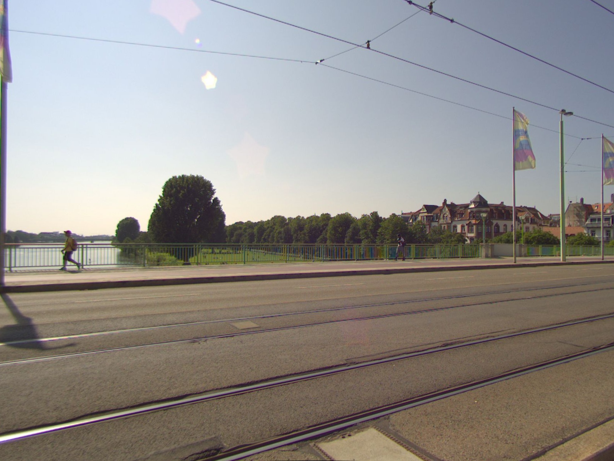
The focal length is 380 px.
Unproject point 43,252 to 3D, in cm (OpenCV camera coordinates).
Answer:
(-1101, 87, 1606)

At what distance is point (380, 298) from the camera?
8548 mm

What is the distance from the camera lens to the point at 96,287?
38.6ft

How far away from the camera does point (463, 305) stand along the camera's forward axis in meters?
7.68

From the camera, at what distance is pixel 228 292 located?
33.6ft

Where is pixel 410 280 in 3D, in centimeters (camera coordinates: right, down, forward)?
(367, 170, 1335)

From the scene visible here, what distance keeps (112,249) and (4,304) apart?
9264mm

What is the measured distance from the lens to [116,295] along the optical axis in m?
9.94

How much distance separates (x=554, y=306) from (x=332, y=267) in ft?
34.5

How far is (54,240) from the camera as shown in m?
16.3

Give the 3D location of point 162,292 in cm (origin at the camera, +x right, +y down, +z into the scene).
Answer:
(-393, 163, 1039)

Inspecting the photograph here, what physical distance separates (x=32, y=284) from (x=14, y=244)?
5.53 metres

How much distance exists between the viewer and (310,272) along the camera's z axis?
16.5 meters

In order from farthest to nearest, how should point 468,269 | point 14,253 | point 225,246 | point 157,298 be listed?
point 225,246, point 468,269, point 14,253, point 157,298

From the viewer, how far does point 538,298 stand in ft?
28.1

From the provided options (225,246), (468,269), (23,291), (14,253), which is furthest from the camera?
(225,246)

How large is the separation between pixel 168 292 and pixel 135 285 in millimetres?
2655

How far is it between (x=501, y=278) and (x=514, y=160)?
14.0 meters

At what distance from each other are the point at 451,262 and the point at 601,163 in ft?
64.9

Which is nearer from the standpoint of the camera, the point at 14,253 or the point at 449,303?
the point at 449,303

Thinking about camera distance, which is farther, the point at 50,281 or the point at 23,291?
the point at 50,281

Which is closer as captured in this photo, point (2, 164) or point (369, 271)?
point (2, 164)

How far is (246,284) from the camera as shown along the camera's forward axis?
12366mm
